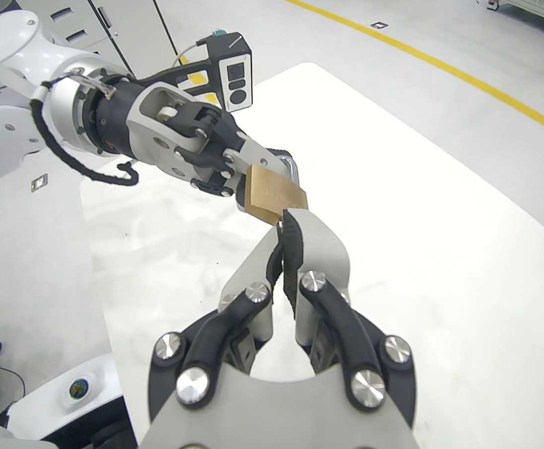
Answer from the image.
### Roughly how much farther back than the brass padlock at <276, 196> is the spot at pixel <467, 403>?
5.2 cm

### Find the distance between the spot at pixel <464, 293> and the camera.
27.6 cm

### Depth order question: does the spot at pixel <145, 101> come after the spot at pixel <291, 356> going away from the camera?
no

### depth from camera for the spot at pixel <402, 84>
161.0 cm

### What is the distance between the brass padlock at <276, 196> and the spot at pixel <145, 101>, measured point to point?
11.0 cm

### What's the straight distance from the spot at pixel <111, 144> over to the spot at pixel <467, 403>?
42.4 cm

